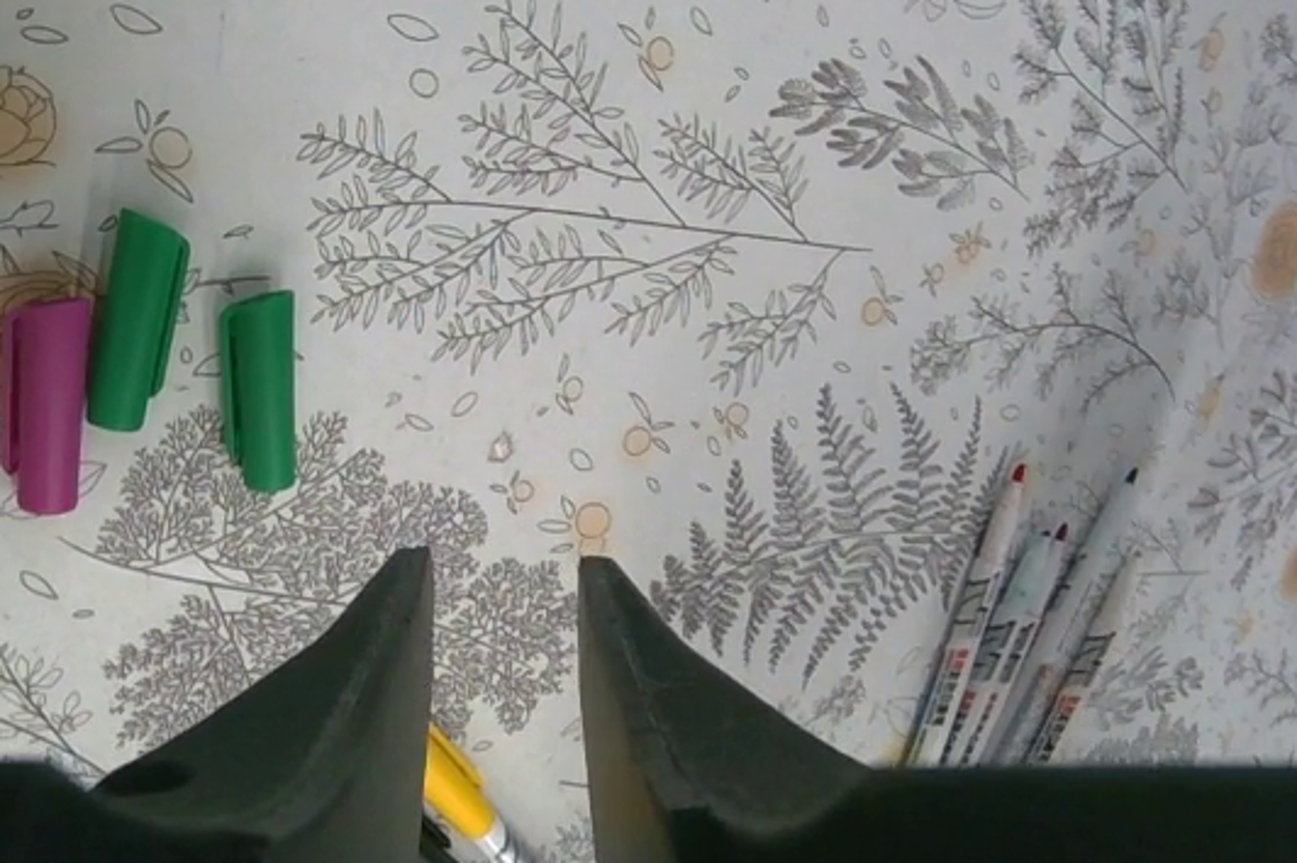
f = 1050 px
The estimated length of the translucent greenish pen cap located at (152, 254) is 4.0 cm.
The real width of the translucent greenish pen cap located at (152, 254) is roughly 1.4 cm.
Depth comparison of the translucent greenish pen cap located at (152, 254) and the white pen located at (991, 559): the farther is the white pen.
